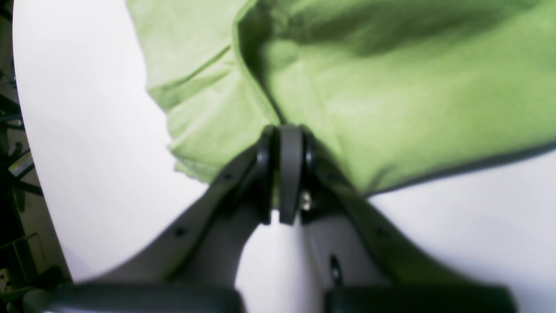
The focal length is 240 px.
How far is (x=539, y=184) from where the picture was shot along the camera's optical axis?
0.086 meters

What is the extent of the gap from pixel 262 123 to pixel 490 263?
11.6 cm

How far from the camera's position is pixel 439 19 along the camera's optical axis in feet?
0.291

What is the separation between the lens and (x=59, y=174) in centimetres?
24.4

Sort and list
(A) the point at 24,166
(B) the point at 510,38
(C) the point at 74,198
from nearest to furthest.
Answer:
(B) the point at 510,38 < (C) the point at 74,198 < (A) the point at 24,166

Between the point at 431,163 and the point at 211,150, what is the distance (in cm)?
10.7

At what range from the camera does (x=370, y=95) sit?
0.103 meters

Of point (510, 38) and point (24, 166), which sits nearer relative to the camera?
point (510, 38)

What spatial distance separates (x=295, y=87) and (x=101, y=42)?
6.94 inches

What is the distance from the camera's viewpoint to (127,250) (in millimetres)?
208

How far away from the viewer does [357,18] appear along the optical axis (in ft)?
0.321

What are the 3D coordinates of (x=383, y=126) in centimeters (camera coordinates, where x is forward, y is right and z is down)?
(10.3, 4.4, -1.4)

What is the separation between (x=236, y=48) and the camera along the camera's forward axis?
116 mm

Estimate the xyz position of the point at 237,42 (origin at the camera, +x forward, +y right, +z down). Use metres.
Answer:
(0.115, -0.022, -0.057)

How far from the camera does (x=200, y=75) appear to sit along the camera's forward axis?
0.143 m

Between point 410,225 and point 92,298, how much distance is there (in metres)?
0.114

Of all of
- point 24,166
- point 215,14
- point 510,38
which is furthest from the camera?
point 24,166

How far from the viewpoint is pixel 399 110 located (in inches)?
3.97

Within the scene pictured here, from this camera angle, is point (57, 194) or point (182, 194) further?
point (57, 194)

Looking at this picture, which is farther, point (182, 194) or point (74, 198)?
point (74, 198)

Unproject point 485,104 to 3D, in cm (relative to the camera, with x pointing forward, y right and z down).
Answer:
(8.8, 7.6, -2.0)

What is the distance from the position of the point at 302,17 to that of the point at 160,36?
0.339 feet

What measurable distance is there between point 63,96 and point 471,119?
314 mm
